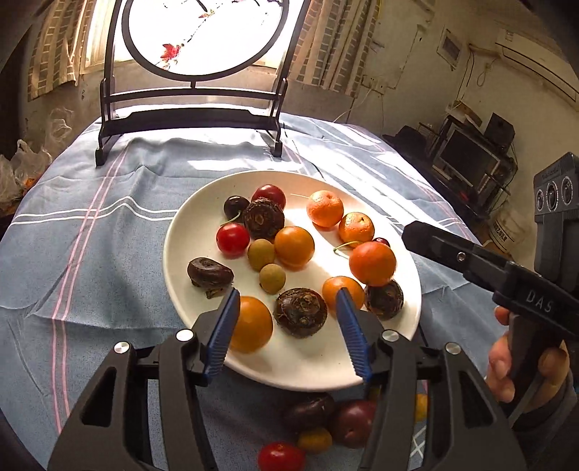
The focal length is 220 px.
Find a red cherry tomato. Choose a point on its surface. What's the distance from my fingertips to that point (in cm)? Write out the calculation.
Where the fingertips would meet: at (286, 295), depth ~ 13.1 cm
Red cherry tomato: at (232, 237), depth ~ 19.4 cm
Ahead = object depth - fingertip depth = 19.4 - 13.1 = 6.3 cm
Right of the fingertips ~ -4.9 cm
Down from the fingertips ~ -3.5 cm
Total distance = sqrt(ahead**2 + right**2 + down**2) = sqrt(6.3**2 + (-4.9)**2 + (-3.5)**2) = 8.7 cm
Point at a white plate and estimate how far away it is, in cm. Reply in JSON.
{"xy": [316, 362], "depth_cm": 15.5}
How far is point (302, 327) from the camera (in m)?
0.16
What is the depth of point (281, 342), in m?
0.16
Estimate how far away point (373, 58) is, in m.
0.90
